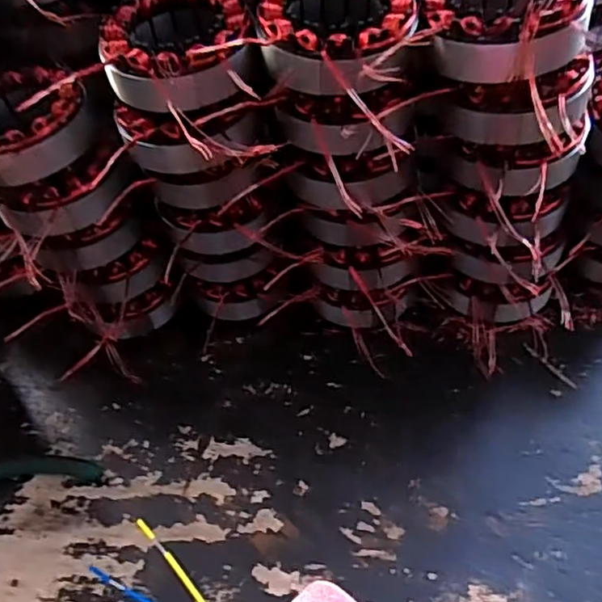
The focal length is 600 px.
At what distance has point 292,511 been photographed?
14.98 inches

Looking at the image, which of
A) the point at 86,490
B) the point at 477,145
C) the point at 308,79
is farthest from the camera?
the point at 86,490

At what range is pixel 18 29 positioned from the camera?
16.04 inches

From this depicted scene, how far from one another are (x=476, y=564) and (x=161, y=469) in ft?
0.687

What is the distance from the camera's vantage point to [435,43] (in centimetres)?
32.1

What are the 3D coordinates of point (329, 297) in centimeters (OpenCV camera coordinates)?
(2.1, -0.2, 45.0)

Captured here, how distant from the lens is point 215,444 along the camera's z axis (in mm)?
415

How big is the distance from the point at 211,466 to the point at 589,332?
0.293m

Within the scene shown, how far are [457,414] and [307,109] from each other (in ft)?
0.746

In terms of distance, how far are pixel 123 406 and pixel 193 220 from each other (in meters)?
0.150

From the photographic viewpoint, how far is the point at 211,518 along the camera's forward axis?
0.381 m

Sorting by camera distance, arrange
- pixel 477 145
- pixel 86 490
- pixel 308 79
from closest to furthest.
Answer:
pixel 308 79 → pixel 477 145 → pixel 86 490

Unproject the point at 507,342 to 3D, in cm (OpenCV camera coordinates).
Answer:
(15.3, 3.1, 44.9)

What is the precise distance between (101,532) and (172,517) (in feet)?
0.152

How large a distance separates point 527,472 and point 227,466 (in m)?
0.196

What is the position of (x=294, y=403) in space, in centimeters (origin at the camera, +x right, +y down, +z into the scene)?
(-0.5, 7.4, 43.2)

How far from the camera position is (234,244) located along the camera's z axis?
42.5cm

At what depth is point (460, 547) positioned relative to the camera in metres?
0.360

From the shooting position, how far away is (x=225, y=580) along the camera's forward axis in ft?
1.165

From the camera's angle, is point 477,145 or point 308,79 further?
point 477,145

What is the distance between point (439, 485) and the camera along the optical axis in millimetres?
387

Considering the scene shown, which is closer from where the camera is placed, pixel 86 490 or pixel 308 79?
pixel 308 79
